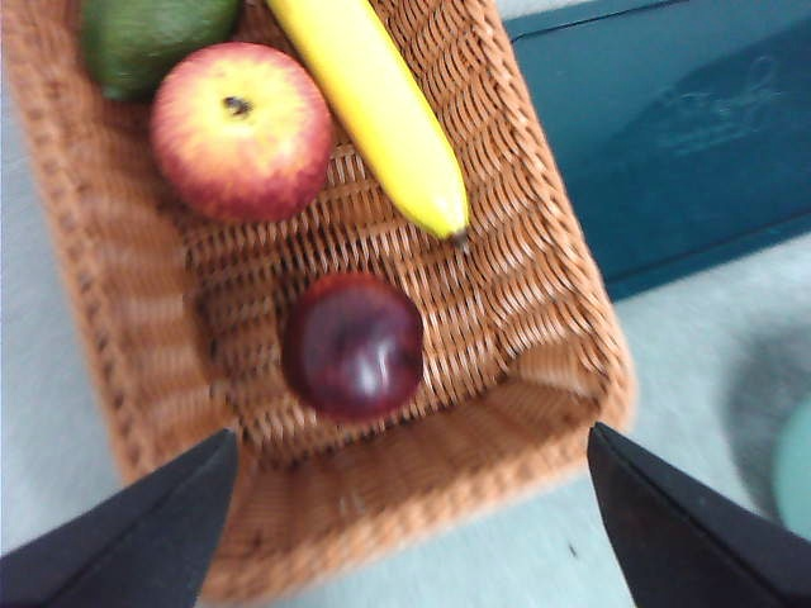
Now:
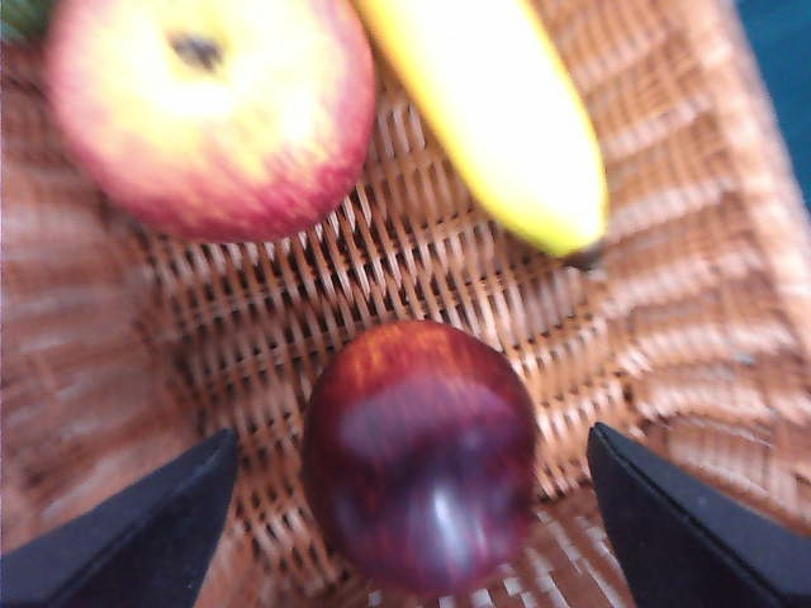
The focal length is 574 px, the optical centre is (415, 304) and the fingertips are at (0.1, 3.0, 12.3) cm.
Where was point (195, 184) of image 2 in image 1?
[232, 174]
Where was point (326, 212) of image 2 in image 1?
[300, 207]
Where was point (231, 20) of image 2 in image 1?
[256, 93]
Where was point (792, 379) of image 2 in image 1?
[573, 306]
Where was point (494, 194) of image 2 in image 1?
[401, 194]
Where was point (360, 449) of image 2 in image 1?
[317, 329]
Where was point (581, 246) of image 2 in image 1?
[454, 230]
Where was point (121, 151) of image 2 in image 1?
[194, 157]
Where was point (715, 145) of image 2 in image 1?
[523, 173]
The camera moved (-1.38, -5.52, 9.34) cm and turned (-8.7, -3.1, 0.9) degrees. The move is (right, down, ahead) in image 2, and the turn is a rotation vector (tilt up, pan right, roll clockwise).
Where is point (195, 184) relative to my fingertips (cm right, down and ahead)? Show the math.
Match in image 1: (232, 174)
Lens distortion: small
With the camera's turn undone = (232, 174) rotated by (8.7, 3.1, -0.9) degrees = (255, 84)
Parallax in y = 84 − 184 = -100 px
Pixels from centre = 84 − 304 = -220 px
Depth = (focal length × move down − pixels from centre × move ahead) ÷ parallax = (574 × (-5.52) − (-220) × 9.34) ÷ (-100) = (-3168.48 − (-2054.8)) ÷ (-100) = -1113.68 ÷ (-100) = 11.1 cm
Right of the camera = (x − centre x) × depth ÷ focal length = (195 − 415) × 11.1 ÷ 574 = -4.3 cm
Down from the camera = (y − centre y) × depth ÷ focal length = (184 − 304) × 11.1 ÷ 574 = -2.3 cm
Offset = (right, down, depth) − fingertips = (-4.3, -2.3, 11.1) − (0.1, 3.0, 12.3) = (-4.4, -5.3, -1.2) cm
Between the fingers? no
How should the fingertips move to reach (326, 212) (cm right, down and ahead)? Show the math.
Match in image 1: (300, 207)
Lens distortion: small
With the camera's turn undone = (300, 207) rotated by (8.7, 3.1, -0.9) degrees = (326, 117)
Parallax in y = 117 − 212 = -95 px
Pixels from centre = 117 − 304 = -187 px
Depth = (focal length × move down − pixels from centre × move ahead) ÷ parallax = (574 × (-5.52) − (-187) × 9.34) ÷ (-95) = (-3168.48 − (-1746.58)) ÷ (-95) = -1421.9 ÷ (-95) = 15.0 cm
Right of the camera = (x − centre x) × depth ÷ focal length = (326 − 415) × 15.0 ÷ 574 = -2.3 cm
Down from the camera = (y − centre y) × depth ÷ focal length = (212 − 304) × 15.0 ÷ 574 = -2.4 cm
Offset = (right, down, depth) − fingertips = (-2.3, -2.4, 15.0) − (0.1, 3.0, 12.3) = (-2.4, -5.4, 2.7) cm
Between the fingers? no
